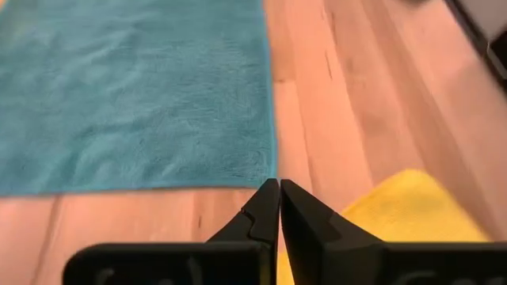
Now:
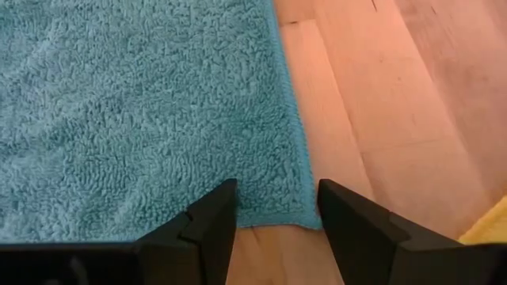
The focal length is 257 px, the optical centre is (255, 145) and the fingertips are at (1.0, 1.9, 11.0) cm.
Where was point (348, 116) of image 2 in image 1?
[304, 136]
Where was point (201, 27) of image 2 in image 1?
[227, 76]
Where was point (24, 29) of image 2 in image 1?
[124, 63]
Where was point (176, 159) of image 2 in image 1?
[202, 145]
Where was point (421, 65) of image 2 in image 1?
[352, 115]
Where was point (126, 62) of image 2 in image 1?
[180, 89]
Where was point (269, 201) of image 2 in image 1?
[251, 175]
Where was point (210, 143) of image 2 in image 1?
[223, 140]
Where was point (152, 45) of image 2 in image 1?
[197, 82]
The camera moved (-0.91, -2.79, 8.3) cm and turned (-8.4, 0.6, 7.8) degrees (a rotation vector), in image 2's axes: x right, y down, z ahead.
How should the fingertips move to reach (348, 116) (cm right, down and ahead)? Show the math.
In image 1: (304, 136)
Lens distortion: small
Without the rotation = (304, 136) rotated by (8.4, -0.6, -7.8) degrees = (298, 91)
Disparity in x = 298 - 348 = -50 px
Pixels from centre = 298 - 255 = 43 px
Depth = (focal length · move right - pixels from centre · move ahead) / disparity = (257 · (-0.91) - 43 · 8.3) / (-50) = (-233.87 - 356.9) / (-50) = -590.77 / (-50) = 11.8 cm
Right of the camera = (x - centre x) · depth / focal length = (348 - 255) · 11.8 / 257 = 4.3 cm
Down from the camera = (y - centre y) · depth / focal length = (116 - 145) · 11.8 / 257 = -1.3 cm
Offset = (right, down, depth) - fingertips = (4.3, -1.3, 11.8) - (1.0, 1.9, 11.0) = (3.3, -3.2, 0.8) cm
Would closing now pinch that exact spot? no
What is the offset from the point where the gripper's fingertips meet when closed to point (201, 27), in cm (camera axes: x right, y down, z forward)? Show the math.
In image 1: (227, 76)
Lens distortion: small
Without the rotation = (227, 76) rotated by (8.4, -0.6, -7.8) degrees = (211, 39)
Disparity in y = 39 - 27 = 12 px
Pixels from centre = 39 - 145 = -106 px
Depth = (focal length · move down - pixels from centre · move ahead) / disparity = (257 · (-2.79) - (-106) · 8.3) / 12 = (-717.03 - (-879.8)) / 12 = 162.77 / 12 = 13.6 cm
Right of the camera = (x - centre x) · depth / focal length = (201 - 255) · 13.6 / 257 = -2.9 cm
Down from the camera = (y - centre y) · depth / focal length = (27 - 145) · 13.6 / 257 = -6.2 cm
Offset = (right, down, depth) - fingertips = (-2.9, -6.2, 13.6) - (1.0, 1.9, 11.0) = (-3.9, -8.1, 2.6) cm
Would closing now pinch that exact spot? no
